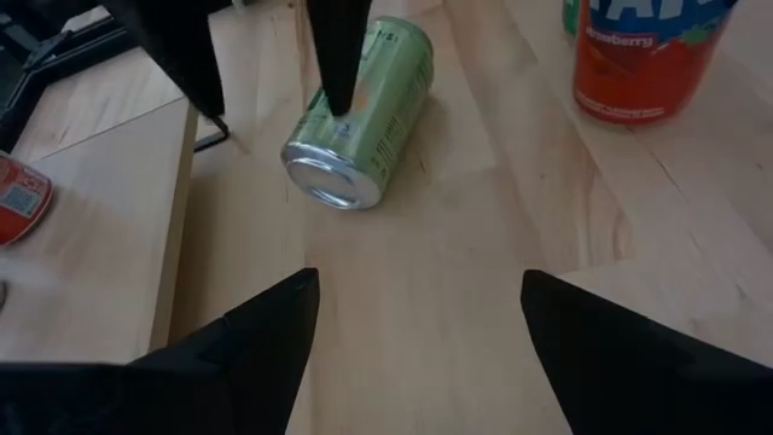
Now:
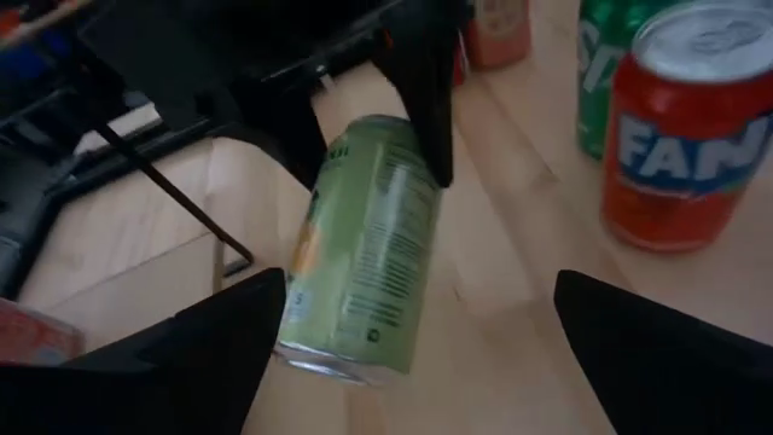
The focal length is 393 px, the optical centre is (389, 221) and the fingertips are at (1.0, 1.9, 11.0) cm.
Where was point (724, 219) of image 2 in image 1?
[690, 85]
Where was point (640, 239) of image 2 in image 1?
[603, 107]
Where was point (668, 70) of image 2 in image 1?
out of view
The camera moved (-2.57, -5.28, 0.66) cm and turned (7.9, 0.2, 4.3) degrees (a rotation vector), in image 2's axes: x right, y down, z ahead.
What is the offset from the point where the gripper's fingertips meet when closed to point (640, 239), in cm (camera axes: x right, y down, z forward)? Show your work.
Match in image 1: (603, 107)
Lens distortion: small
Without the rotation = (603, 107) rotated by (-7.9, -0.2, -4.3) degrees = (588, 149)
Disparity in y = 149 − 239 = -90 px
Pixels from centre = 149 − 221 = -72 px
Depth = (focal length × move down − pixels from centre × move ahead) ÷ disparity = (393 × (-5.28) − (-72) × 0.66) ÷ (-90) = (-2075.04 − (-47.52)) ÷ (-90) = -2027.52 ÷ (-90) = 22.5 cm
Right of the camera ≈ 14.5 cm
Down from the camera ≈ 1.1 cm
Offset = (right, down, depth) − fingertips = (14.5, 1.1, 22.5) − (1.0, 1.9, 11.0) = (13.5, -0.8, 11.5) cm
If I closed now, would that point be between the fingertips? no
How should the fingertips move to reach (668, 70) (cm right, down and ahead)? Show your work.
Match in image 1: out of view, so can't triangulate
Estimated depth ≈ 15.1 cm
Right of the camera ≈ 10.9 cm
Down from the camera ≈ -5.9 cm
Offset = (right, down, depth) − fingertips = (10.9, -5.9, 15.1) − (1.0, 1.9, 11.0) = (9.9, -7.8, 4.1) cm
If I closed now, would that point be between the fingertips? no
